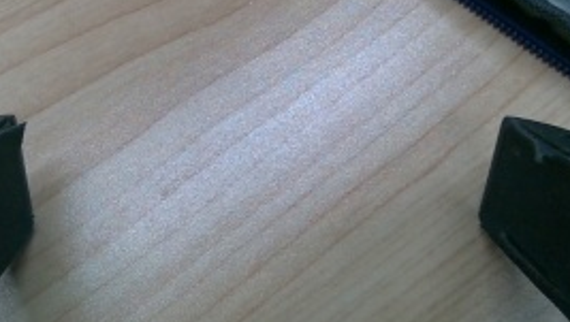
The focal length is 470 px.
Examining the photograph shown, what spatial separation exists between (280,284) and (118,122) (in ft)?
0.165

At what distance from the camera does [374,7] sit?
0.121 m

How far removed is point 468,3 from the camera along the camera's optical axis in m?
0.124

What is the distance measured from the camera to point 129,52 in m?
0.108

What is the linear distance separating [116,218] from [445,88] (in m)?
0.082

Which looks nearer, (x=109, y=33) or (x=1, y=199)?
(x=1, y=199)

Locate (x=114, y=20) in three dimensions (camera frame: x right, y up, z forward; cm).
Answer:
(-4.3, 3.5, 11.1)

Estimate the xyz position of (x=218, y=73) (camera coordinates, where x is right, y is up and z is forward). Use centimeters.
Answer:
(-1.6, 2.1, 10.9)

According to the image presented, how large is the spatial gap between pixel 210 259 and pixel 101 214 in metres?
0.025

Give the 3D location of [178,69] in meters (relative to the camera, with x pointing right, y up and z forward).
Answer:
(-0.026, 0.022, 0.108)

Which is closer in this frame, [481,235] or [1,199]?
[1,199]

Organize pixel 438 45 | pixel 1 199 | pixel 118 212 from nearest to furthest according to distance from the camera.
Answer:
pixel 1 199, pixel 118 212, pixel 438 45

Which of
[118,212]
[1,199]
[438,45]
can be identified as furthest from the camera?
[438,45]

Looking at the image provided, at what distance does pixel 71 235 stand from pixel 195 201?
27 millimetres

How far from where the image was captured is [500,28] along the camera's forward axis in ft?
0.403

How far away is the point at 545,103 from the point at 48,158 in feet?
0.380

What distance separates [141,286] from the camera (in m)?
0.091

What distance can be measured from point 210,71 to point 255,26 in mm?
17

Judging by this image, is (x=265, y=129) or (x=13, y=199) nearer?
(x=13, y=199)

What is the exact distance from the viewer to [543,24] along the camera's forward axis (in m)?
0.120

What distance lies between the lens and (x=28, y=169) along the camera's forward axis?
9.6 centimetres

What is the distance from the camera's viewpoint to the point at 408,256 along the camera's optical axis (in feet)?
0.329

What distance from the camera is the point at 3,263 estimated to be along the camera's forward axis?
0.241 ft
